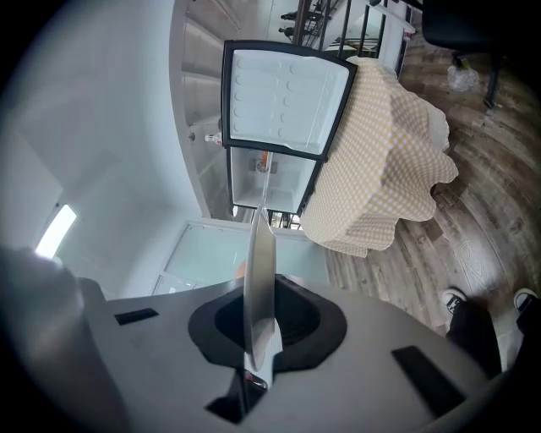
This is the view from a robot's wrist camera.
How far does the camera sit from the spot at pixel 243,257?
173.4 centimetres

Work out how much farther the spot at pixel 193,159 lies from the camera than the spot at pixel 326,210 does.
94.9 centimetres

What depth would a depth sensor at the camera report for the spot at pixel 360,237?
39.8 centimetres

